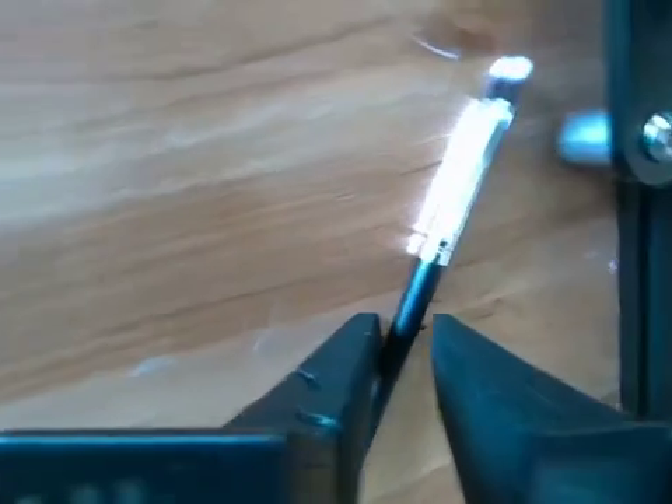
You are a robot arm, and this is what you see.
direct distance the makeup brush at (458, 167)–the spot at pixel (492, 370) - 0.05 m
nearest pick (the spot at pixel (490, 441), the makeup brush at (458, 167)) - the spot at pixel (490, 441)
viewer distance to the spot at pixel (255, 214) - 0.09 m
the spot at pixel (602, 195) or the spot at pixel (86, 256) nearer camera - the spot at pixel (86, 256)
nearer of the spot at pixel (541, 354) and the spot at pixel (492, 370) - the spot at pixel (492, 370)
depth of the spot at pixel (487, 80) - 0.10 m
